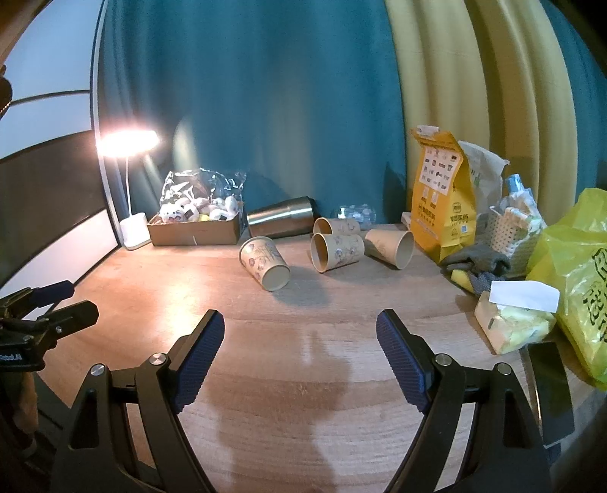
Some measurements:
Input: the depth at the toppled steel tumbler @ 281,221 in cm? Just the number.
Output: 53.2
Input: how far the toppled steel tumbler @ 281,221 from the teal curtain @ 266,114
I need it in cm. Just the number.
Output: 26.7
Input: Guess how far the teal curtain @ 266,114 is from the lens. I need it in cm. Just the number.
Output: 49.5
Input: How far into the scene is the point at 340,138, counting from the camera in cm? Just the number.
Output: 51.8
